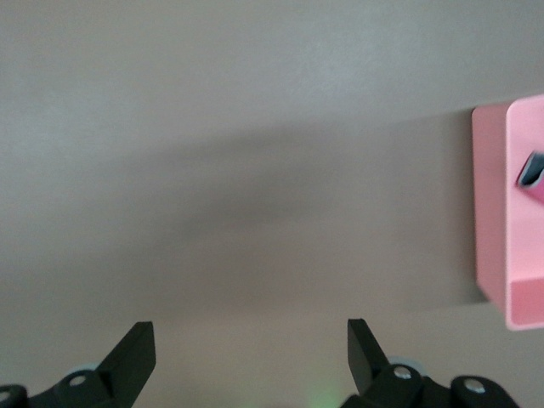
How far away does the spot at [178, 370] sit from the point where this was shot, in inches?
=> ~25.7 inches
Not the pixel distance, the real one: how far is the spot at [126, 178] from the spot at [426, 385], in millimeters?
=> ~540 millimeters
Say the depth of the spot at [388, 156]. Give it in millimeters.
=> ~505 millimeters
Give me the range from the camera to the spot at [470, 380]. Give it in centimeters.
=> ~9.9 centimeters
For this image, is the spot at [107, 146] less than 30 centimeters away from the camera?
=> no
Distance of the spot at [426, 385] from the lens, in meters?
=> ~0.101 meters
